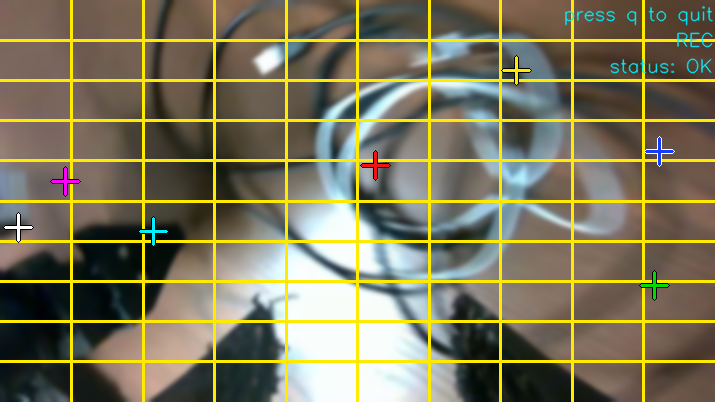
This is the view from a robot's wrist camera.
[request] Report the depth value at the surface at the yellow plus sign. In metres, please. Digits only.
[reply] 0.202
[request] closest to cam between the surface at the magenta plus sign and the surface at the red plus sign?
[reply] surface at the red plus sign
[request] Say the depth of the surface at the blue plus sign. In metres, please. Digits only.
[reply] 0.189
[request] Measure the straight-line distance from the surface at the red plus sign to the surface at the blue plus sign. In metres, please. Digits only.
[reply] 0.155
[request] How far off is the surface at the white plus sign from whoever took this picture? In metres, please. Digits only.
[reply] 0.370
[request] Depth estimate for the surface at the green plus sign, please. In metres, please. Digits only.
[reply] 0.202
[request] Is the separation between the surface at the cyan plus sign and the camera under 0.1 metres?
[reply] no
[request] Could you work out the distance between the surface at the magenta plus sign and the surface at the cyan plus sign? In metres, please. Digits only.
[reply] 0.155
